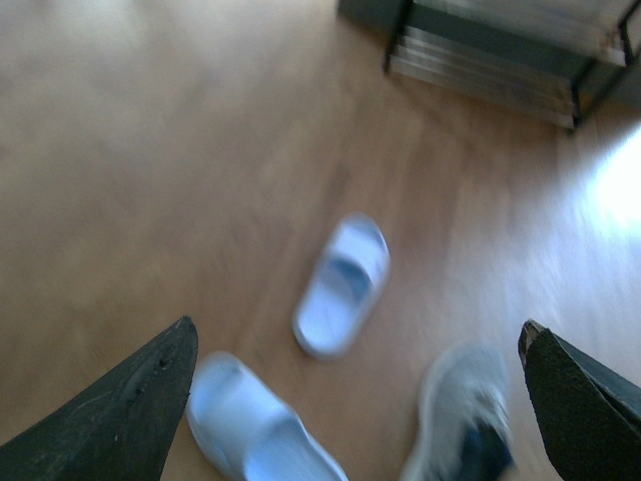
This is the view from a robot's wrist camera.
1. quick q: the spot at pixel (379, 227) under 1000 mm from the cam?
yep
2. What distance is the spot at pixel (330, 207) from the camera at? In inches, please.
27.6 in
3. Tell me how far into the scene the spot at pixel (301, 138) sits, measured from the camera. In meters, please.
0.797 m
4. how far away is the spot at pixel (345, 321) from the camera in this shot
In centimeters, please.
57.2 cm
